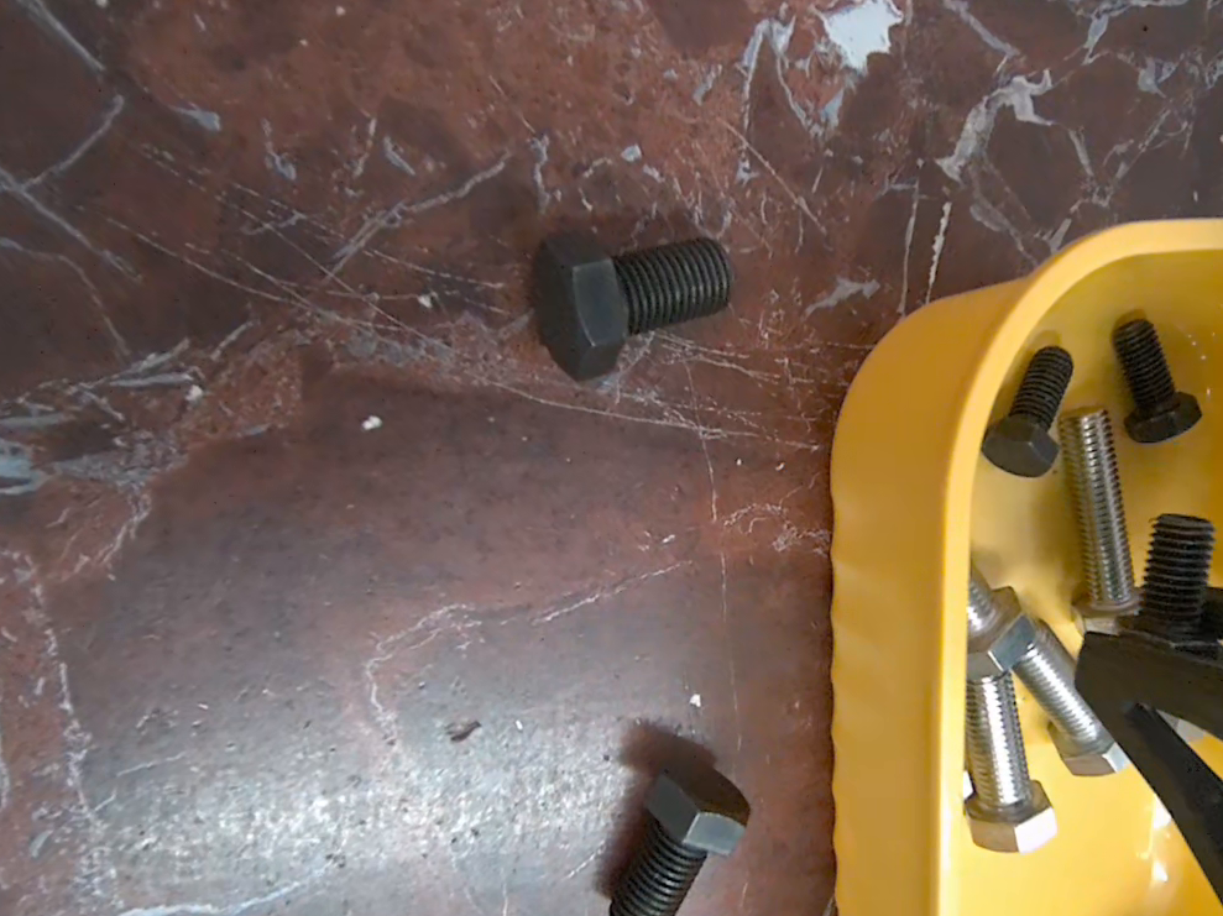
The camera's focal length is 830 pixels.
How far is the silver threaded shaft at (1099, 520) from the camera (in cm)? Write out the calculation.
Physical span ≈ 5.6 cm
Opposite edges: (1083, 409), (1112, 607)
Apparent span = sqrt((1112 - 1083)^2 + (607 - 409)^2) = 200 px
Depth = focal length * physical span / apparent span = 830 * 5.6 / 200 = 23.2 cm
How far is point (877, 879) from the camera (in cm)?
20.3
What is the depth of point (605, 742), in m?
0.204
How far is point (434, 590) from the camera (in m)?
0.180
